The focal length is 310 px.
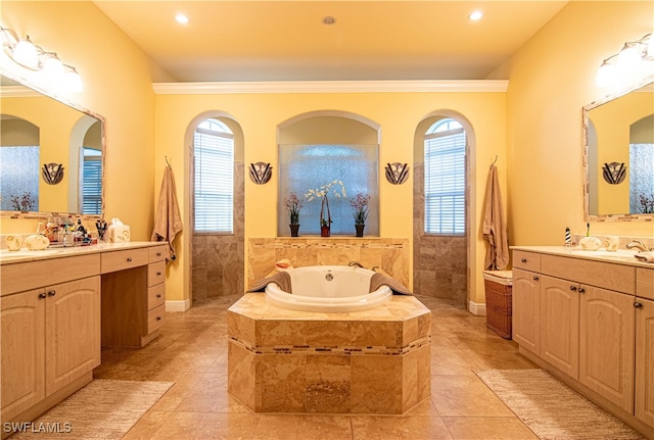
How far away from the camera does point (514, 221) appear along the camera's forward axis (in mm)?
3432

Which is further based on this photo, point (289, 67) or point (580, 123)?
point (289, 67)

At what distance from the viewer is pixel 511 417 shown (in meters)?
1.68

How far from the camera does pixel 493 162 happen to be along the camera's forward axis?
3574 millimetres

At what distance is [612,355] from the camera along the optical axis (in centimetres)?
160

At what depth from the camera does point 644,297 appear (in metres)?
1.46

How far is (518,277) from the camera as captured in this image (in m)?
2.41

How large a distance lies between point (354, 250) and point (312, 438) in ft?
6.96

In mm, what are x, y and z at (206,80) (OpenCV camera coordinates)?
(-1560, -1818, 4012)

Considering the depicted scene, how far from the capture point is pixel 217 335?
9.41ft

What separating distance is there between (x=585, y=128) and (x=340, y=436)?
2.86 m

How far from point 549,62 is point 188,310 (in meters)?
4.58

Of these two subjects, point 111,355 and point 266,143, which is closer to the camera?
point 111,355

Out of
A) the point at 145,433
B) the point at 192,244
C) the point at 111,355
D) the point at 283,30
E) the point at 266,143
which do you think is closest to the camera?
the point at 145,433

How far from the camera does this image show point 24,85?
2.03m

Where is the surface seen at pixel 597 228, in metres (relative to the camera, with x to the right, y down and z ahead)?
(2.04, 0.06, 2.34)

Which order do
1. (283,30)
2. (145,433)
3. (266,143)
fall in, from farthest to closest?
(266,143) > (283,30) > (145,433)

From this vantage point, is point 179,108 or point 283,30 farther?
point 179,108

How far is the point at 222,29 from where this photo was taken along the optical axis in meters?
2.96

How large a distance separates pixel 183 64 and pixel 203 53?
0.43 metres

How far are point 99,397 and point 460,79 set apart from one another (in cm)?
474

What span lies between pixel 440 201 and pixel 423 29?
2.26 m

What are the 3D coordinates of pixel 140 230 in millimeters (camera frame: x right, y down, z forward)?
(-2028, 111, 3359)
